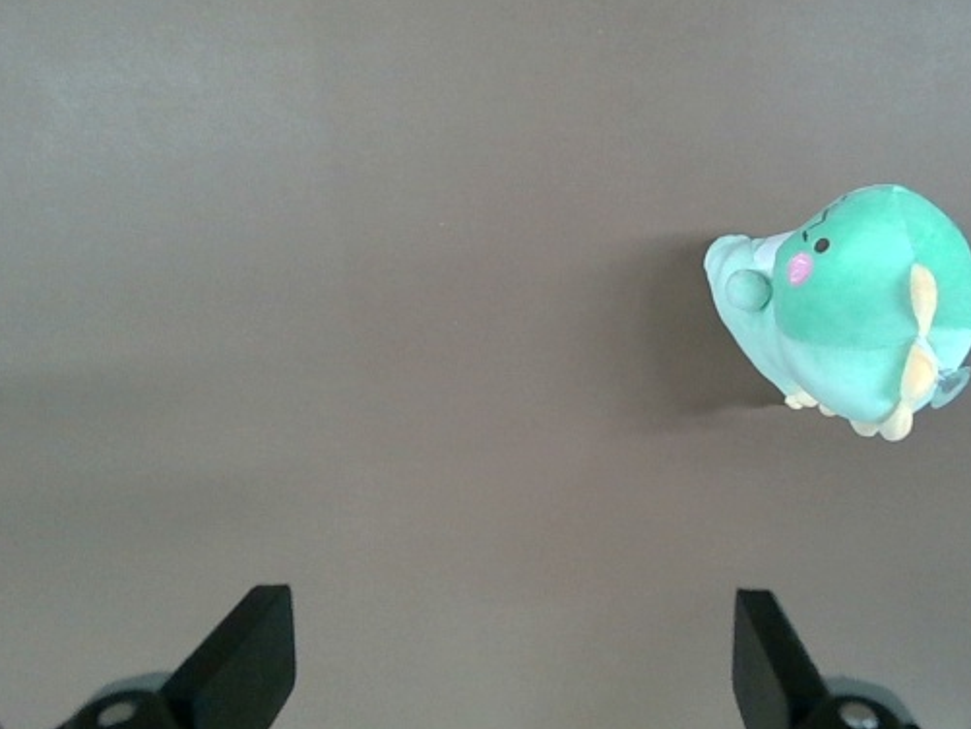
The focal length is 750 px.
Input: Could you work out the full three-part move from my fingertips to the plush dinosaur?
A) right 15.4 centimeters / down 4.9 centimeters / forward 21.1 centimeters
B) left 15.4 centimeters / up 4.9 centimeters / forward 21.1 centimeters
C) right 15.4 centimeters / up 4.9 centimeters / forward 21.1 centimeters
D) left 15.4 centimeters / down 4.9 centimeters / forward 21.1 centimeters
Output: C
